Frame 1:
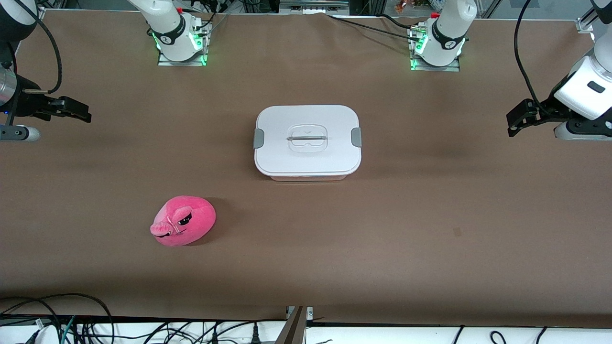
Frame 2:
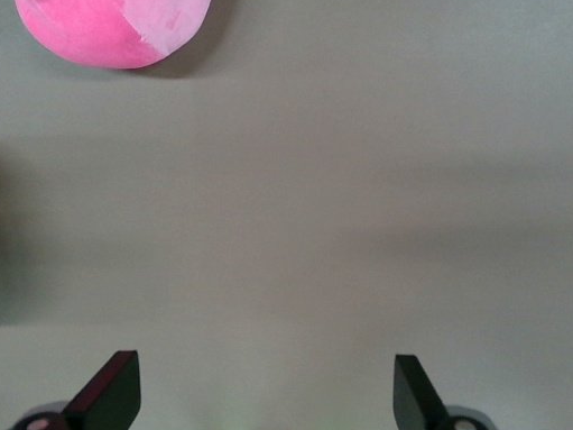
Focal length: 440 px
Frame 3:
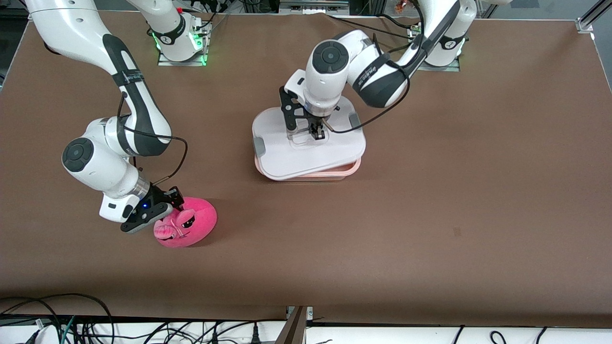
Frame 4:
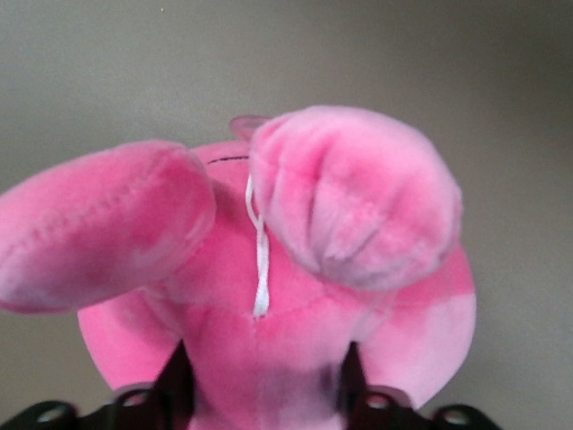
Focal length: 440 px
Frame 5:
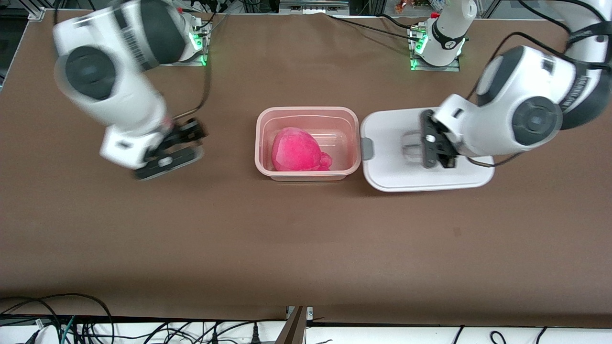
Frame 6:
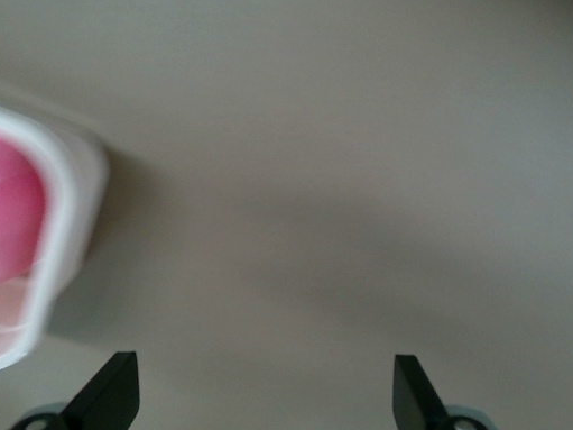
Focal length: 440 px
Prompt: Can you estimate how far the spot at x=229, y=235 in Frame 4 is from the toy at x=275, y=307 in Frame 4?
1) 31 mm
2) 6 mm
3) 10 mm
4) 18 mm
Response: 1

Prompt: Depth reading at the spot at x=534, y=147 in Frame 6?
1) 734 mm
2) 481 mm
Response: 2

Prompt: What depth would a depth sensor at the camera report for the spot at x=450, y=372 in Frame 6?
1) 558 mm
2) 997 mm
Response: 1

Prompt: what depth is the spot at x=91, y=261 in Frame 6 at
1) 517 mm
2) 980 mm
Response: 1

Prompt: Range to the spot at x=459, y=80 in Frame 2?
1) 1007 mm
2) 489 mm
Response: 2

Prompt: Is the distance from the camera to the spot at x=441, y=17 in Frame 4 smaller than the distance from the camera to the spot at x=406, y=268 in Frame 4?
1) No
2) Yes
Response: 1

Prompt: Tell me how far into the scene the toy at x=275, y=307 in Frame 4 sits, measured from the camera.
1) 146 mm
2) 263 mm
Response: 1

